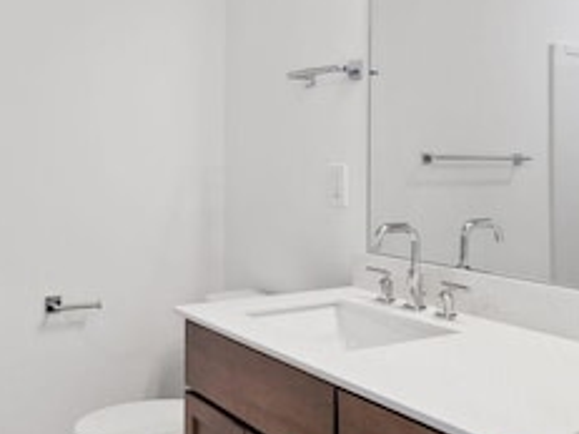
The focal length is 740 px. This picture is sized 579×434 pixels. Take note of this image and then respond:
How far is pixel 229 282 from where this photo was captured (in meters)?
2.85

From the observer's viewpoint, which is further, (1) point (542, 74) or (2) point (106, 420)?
(2) point (106, 420)

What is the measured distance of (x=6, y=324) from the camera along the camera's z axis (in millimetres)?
2455

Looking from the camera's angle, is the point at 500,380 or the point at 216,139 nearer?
the point at 500,380

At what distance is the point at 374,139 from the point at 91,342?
126 centimetres

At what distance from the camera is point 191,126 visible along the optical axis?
2.78 metres

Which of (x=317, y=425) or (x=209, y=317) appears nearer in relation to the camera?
(x=317, y=425)

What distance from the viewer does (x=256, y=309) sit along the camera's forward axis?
1833mm

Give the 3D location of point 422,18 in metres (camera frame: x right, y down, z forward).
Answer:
(0.36, -0.54, 1.96)

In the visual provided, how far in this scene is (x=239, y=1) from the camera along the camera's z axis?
271 centimetres

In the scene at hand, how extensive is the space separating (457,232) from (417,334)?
303 millimetres

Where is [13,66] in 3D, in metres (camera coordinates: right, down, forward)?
(-0.92, -0.51, 2.40)

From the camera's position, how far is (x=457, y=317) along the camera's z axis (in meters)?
1.78

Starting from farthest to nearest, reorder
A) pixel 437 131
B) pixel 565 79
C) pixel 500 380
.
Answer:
1. pixel 437 131
2. pixel 565 79
3. pixel 500 380

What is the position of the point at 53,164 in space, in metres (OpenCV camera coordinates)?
(-0.81, -0.19, 2.50)

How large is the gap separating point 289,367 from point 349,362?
130 mm

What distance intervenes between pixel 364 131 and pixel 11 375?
1.43 metres

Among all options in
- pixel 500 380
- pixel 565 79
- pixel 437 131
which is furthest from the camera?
pixel 437 131

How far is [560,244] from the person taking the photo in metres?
1.64

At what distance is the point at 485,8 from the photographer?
70.7 inches

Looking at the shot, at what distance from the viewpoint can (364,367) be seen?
4.37 ft

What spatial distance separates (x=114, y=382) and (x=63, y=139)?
34.9 inches

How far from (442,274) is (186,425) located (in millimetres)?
740
